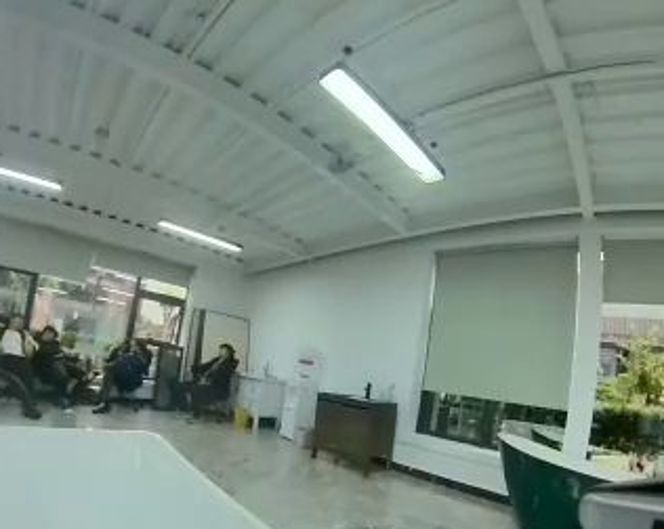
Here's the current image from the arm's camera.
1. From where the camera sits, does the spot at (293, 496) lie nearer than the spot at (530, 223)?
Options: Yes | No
Yes
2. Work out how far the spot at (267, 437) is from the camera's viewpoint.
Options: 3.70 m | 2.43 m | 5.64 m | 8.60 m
3.70 m
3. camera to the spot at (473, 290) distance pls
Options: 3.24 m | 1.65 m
3.24 m
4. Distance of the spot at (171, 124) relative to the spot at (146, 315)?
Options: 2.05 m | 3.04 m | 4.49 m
3.04 m
